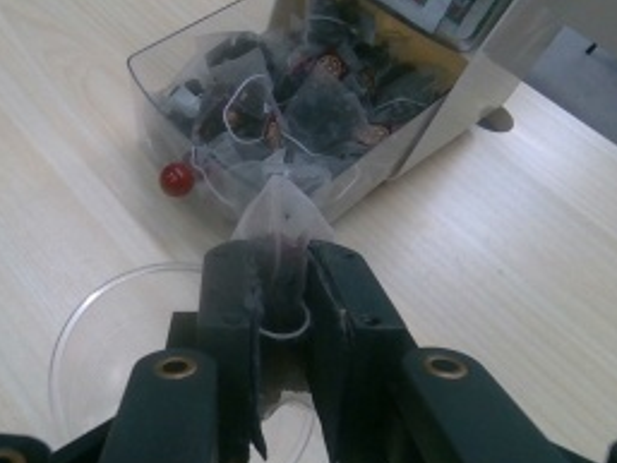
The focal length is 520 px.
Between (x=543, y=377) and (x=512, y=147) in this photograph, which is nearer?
(x=543, y=377)

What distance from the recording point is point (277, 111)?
283 mm

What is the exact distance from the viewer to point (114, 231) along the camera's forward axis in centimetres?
26.3

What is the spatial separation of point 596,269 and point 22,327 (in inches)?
13.80

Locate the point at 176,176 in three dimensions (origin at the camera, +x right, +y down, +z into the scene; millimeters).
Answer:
(-65, -27, 251)

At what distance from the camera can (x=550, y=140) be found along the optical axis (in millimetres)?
457

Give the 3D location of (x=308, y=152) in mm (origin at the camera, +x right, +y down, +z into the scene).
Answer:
(-1, -42, 279)

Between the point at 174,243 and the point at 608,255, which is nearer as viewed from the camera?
the point at 174,243

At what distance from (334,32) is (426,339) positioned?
0.182 meters

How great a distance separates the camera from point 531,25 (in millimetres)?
305

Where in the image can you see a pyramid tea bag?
[274, 226]

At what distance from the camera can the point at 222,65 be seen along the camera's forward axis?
271mm

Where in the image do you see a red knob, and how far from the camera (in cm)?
(174, 176), 25.1 cm

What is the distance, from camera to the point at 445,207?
1.181 feet

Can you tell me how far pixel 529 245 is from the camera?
0.364 metres

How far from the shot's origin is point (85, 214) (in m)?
0.263

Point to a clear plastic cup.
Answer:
(109,346)

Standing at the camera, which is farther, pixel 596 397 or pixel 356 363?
pixel 596 397

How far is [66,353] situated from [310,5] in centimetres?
23.8

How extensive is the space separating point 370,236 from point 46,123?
0.672 feet
